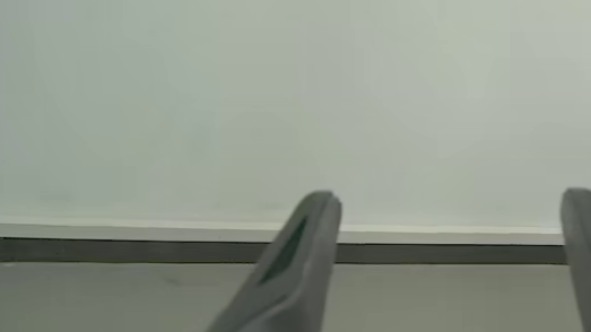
How far from the camera would you say the point at <518, 24> is? (Unit: cm) Just the number.
62
Tell me the distance from the viewpoint to the point at <495, 47>. (Unit: cm) Just the number.
64
Work out how far the point at <495, 47> is from the point at <130, 118>. (Unit: cm) Just the number.
44
What's the as-the-crow-flies distance from the point at <72, 276> to the point at <290, 169>? (Unit: cm) Just the number.
31
What's the distance to the point at <290, 169> from the camera position? (Unit: cm) Just the number.
74
Range to the point at <72, 276>? (Unit: cm) Just the number.
80
